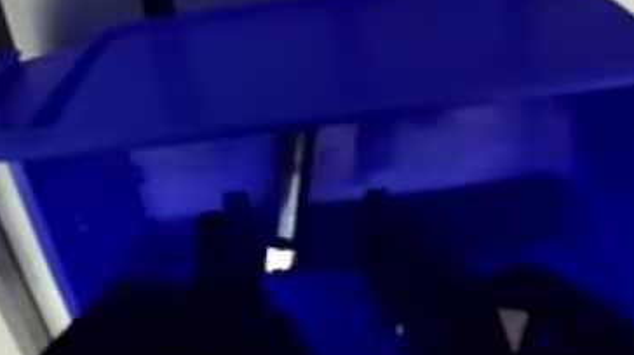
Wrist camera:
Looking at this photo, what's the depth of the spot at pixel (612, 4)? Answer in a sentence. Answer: The distance between the lens and the spot at pixel (612, 4) is 140 mm.
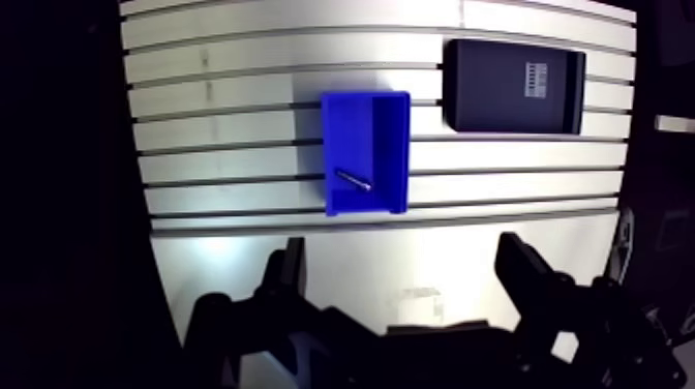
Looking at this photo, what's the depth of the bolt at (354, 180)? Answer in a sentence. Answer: The distance between the lens and the bolt at (354, 180) is 544 mm.
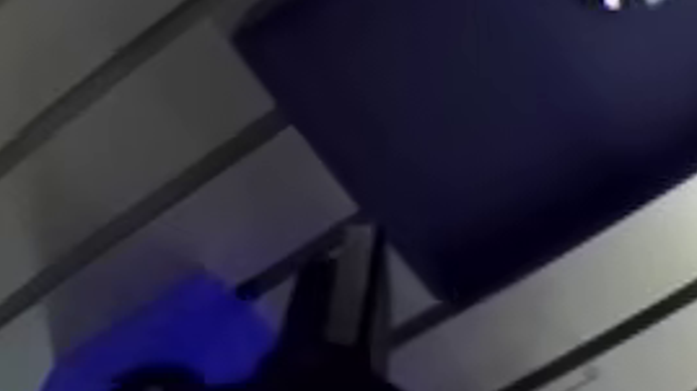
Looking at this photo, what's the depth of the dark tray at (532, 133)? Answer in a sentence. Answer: The distance between the lens and the dark tray at (532, 133) is 344 mm.
